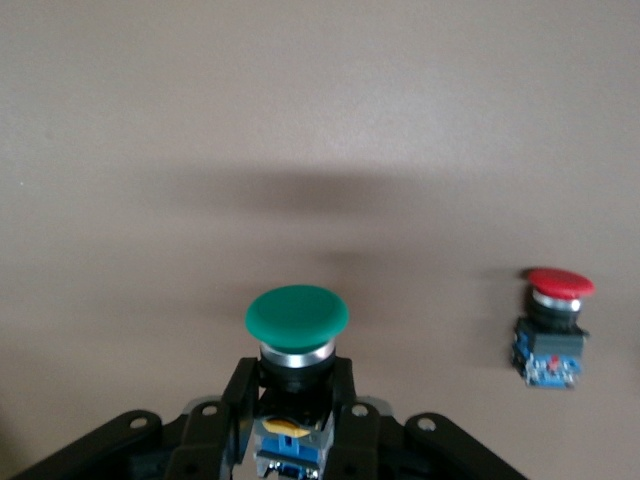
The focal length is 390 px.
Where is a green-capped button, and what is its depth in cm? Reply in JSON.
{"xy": [294, 317], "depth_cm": 14.5}
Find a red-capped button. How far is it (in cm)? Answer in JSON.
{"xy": [558, 284], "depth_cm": 25.1}
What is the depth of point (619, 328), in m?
0.28
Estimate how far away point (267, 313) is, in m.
0.15
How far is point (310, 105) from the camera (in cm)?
26.5
